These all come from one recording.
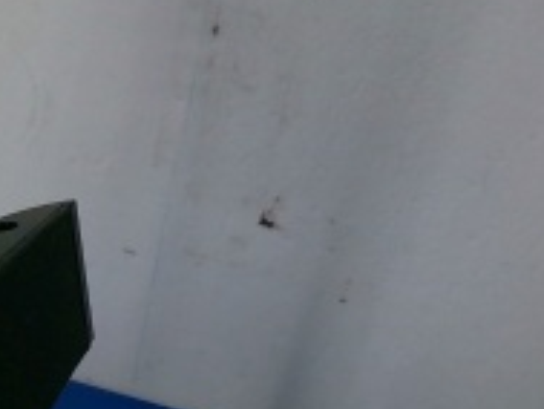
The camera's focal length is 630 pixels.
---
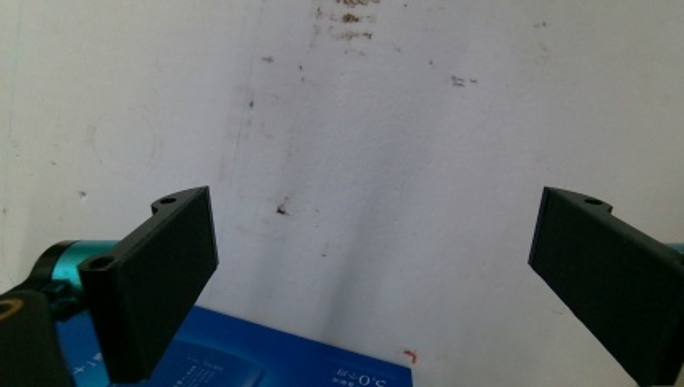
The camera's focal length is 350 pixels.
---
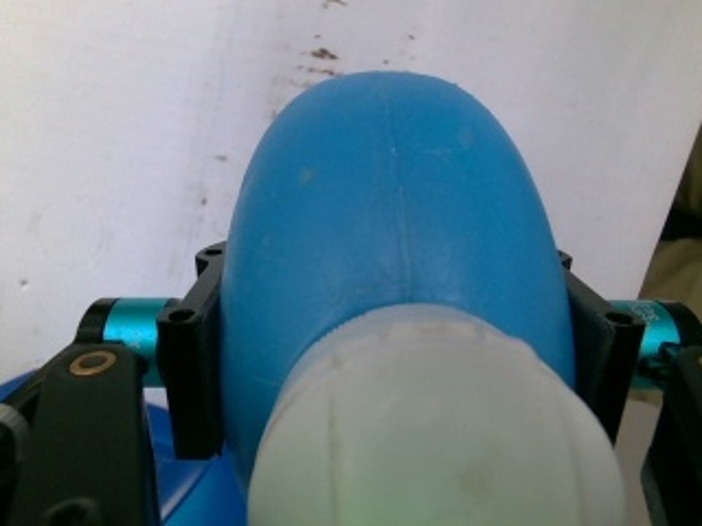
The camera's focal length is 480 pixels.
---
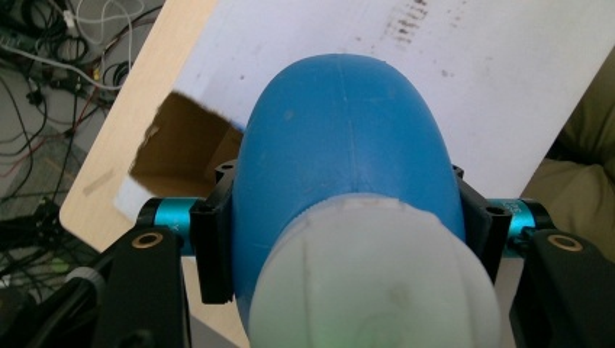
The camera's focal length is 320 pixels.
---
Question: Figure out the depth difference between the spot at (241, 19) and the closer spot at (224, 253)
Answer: 14.5 inches

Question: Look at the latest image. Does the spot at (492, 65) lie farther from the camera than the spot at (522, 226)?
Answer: yes

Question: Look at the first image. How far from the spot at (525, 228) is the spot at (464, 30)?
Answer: 3.1 inches

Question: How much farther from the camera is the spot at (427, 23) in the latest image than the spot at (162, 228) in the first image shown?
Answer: 6.7 inches

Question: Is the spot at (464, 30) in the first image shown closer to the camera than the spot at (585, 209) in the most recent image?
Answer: yes

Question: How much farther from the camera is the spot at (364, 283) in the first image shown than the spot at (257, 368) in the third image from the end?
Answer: 1.4 inches

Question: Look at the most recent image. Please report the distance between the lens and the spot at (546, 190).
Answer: 20.2 inches

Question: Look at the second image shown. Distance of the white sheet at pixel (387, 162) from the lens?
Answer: 9.2 inches

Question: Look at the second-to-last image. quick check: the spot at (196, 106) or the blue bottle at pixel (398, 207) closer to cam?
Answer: the blue bottle at pixel (398, 207)

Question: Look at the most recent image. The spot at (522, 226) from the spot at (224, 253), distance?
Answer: 3.5 inches

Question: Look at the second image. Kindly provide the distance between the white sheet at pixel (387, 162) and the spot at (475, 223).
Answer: 2.8 inches

